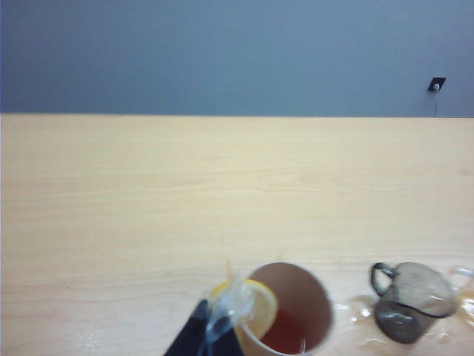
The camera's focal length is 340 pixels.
Input: How much higher or lower than the tool line is the lemon slice, as seen by the wrist camera? Round it.
Output: Looks like 13 centimetres down.
Input: 5 centimetres forward along the gripper axis — would that still leave it short of the lemon slice? True or false?
Output: true
Input: Is the lemon slice located on the left relative to the gripper in this image? True or false?
Output: false
